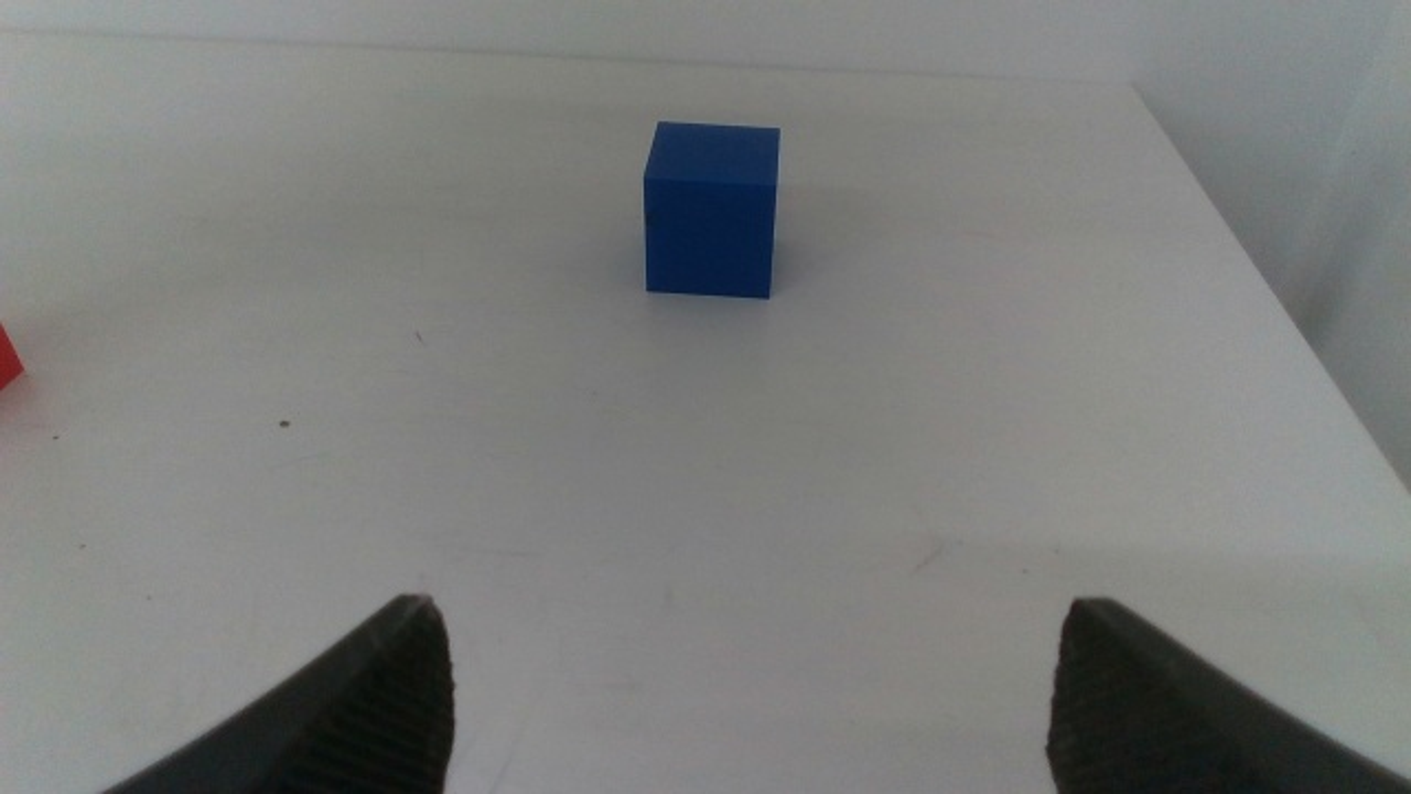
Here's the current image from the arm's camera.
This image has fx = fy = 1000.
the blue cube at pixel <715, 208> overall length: 7.4 cm
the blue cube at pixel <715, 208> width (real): 5.0 cm
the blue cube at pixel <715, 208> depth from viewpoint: 38.4 cm
